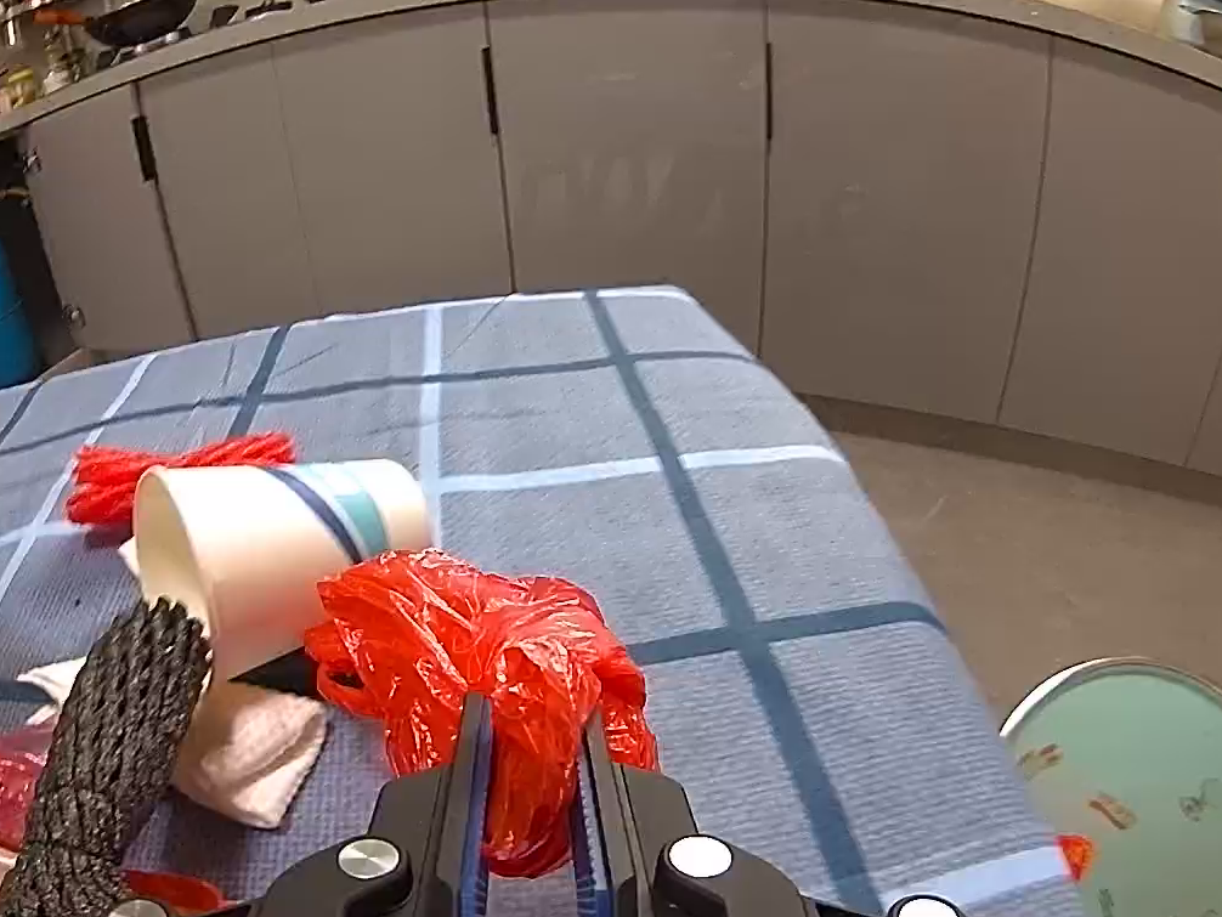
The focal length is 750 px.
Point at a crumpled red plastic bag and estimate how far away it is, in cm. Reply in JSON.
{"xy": [482, 645], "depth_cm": 13.1}
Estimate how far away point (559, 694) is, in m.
0.111
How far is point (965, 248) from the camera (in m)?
0.932
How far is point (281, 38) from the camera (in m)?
1.092
